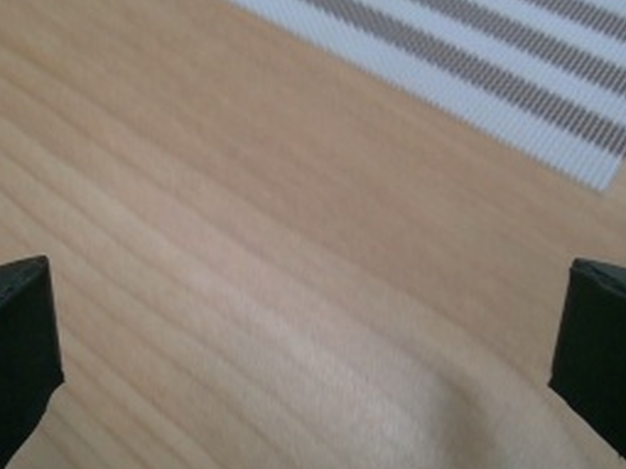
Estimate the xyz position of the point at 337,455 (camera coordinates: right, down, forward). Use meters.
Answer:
(0.005, 0.049, 0.119)

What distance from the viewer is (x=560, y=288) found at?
141 mm

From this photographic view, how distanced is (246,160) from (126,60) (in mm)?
58

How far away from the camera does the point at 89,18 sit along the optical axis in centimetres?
18.0

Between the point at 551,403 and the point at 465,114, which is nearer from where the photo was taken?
the point at 551,403

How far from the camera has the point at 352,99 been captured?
0.167 meters

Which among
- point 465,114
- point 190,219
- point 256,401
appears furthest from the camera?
point 465,114

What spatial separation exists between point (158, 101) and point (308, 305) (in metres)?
0.081

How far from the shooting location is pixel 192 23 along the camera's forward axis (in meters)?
0.180

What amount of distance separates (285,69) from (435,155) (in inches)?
2.15

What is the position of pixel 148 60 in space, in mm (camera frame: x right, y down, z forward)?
(-54, -57, 171)

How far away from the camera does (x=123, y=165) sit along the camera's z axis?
15.1 cm

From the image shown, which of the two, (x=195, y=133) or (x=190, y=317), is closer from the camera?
(x=190, y=317)

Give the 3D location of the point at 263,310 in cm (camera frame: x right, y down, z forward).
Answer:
(-1.3, 1.9, 13.3)

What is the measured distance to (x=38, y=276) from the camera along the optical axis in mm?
78

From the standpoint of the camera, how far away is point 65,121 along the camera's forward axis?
0.518 feet

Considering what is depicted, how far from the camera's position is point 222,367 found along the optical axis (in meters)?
0.126

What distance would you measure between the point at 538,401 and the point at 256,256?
75 mm

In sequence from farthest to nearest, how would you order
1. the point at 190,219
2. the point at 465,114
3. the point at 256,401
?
the point at 465,114
the point at 190,219
the point at 256,401

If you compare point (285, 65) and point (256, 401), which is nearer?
point (256, 401)

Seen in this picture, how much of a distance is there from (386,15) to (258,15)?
0.043 metres

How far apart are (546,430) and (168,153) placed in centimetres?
12.0

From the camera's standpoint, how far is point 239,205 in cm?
14.7
